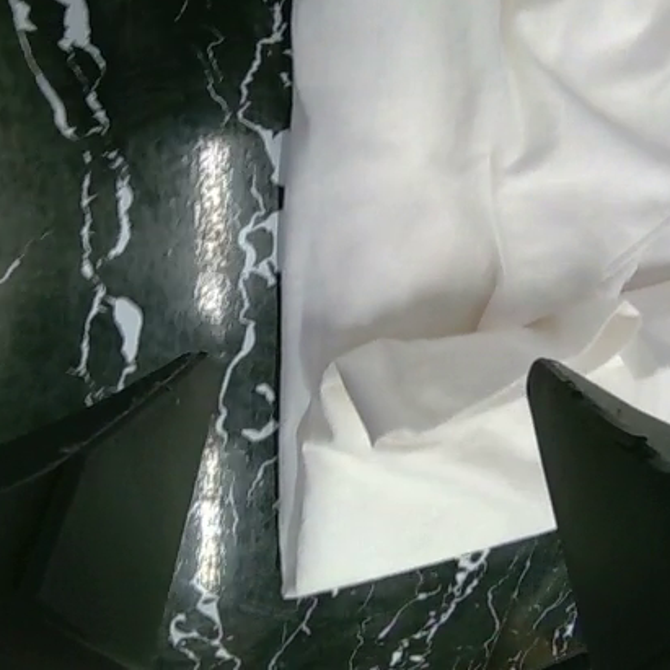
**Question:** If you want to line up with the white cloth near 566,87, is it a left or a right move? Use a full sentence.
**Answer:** Relative to the end effector, the white cloth near 566,87 falls on the right.

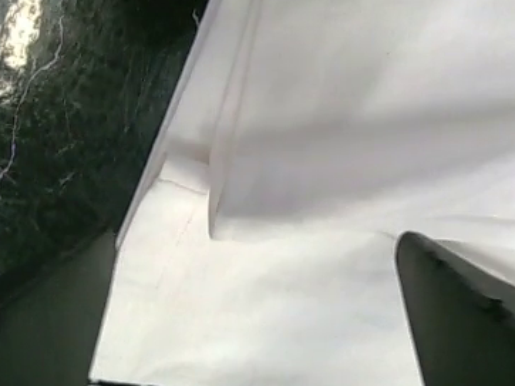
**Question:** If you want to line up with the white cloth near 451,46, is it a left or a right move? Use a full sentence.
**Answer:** Relative to the end effector, the white cloth near 451,46 falls on the right.

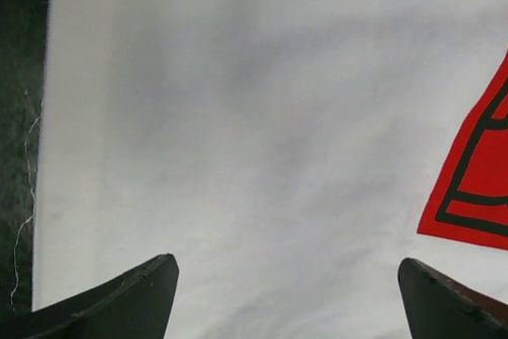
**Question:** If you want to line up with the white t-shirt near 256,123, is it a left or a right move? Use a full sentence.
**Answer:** Relative to the end effector, the white t-shirt near 256,123 falls on the left.

